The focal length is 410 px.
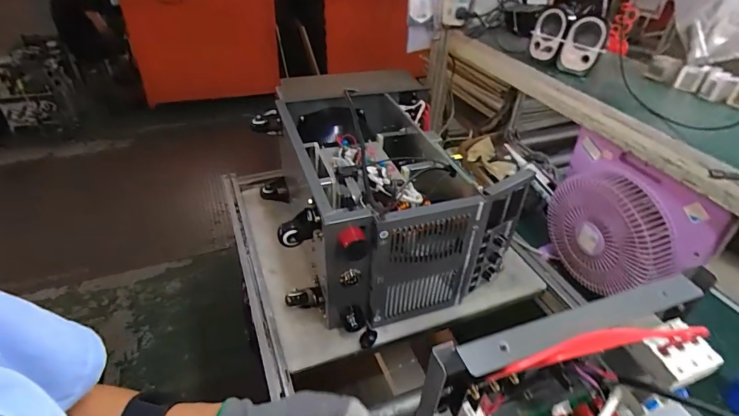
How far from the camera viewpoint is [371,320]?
83.4cm

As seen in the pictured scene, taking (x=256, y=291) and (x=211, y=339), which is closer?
(x=256, y=291)

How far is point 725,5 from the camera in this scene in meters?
0.835

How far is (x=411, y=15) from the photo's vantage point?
971 mm

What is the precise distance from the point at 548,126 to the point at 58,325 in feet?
5.795

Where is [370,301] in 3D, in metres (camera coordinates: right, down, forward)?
(0.002, 0.177, 0.777)

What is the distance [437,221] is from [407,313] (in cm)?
25.3

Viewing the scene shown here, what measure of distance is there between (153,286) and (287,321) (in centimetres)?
128.7

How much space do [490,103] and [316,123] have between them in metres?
0.885

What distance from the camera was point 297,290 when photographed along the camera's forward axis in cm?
86.6

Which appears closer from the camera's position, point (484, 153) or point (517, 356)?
point (517, 356)

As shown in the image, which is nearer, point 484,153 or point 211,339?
point 484,153

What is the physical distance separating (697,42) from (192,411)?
3.649 ft

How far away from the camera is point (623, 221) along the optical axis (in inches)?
33.08

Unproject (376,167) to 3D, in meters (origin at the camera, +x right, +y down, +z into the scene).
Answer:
(0.015, -0.089, 0.899)

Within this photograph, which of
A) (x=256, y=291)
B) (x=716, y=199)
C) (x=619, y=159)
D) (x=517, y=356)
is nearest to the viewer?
(x=517, y=356)

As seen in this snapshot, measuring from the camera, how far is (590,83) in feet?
2.948

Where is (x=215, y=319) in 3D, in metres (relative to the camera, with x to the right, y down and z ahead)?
(-0.681, 0.493, 1.821)

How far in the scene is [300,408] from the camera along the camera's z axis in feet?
1.096

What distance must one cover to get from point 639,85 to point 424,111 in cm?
50.8

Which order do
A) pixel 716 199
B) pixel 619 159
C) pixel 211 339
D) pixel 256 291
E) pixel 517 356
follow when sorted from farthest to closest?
pixel 211 339
pixel 256 291
pixel 619 159
pixel 716 199
pixel 517 356

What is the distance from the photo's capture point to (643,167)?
75.3 centimetres

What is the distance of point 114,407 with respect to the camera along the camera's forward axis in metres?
0.362
